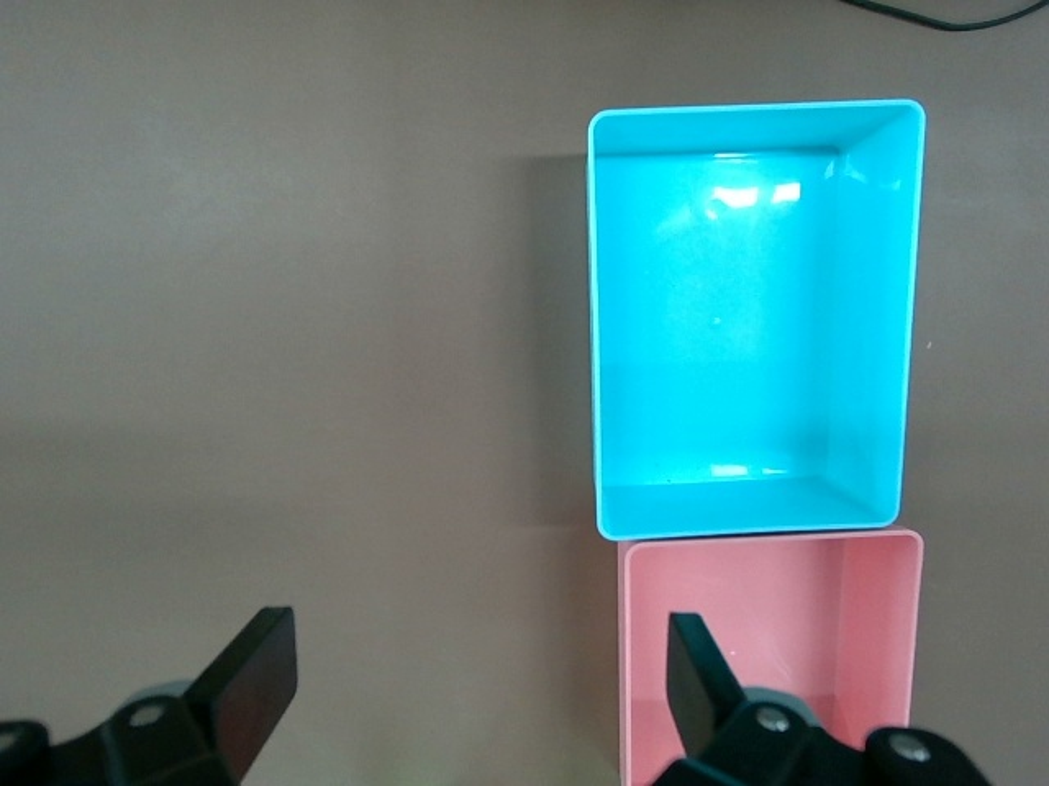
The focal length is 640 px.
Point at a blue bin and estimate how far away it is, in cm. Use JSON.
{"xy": [756, 228], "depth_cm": 55.5}
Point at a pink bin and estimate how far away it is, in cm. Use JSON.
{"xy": [810, 614], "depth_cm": 61.6}
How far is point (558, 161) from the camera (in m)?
0.543
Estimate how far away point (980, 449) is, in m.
0.592
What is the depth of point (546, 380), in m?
0.575
